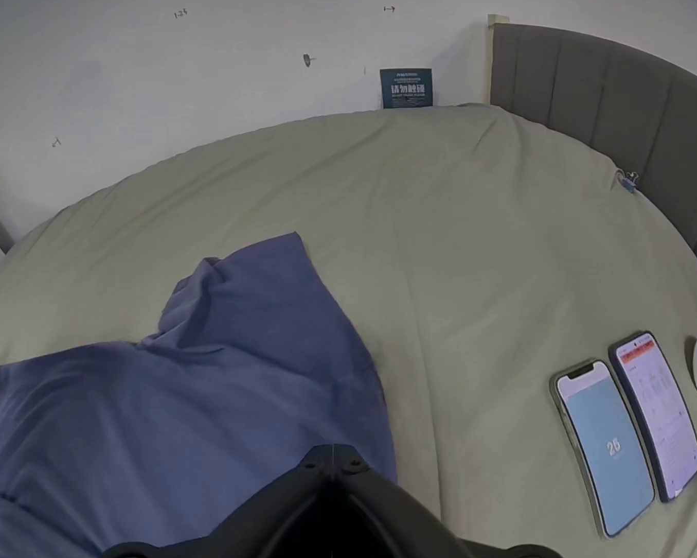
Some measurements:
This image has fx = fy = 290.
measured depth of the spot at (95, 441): 18 centimeters
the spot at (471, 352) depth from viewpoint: 22 centimeters
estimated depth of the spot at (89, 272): 37 centimeters
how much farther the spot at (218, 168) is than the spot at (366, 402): 36 centimeters
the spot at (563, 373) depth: 19 centimeters
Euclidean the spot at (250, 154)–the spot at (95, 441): 59 centimeters
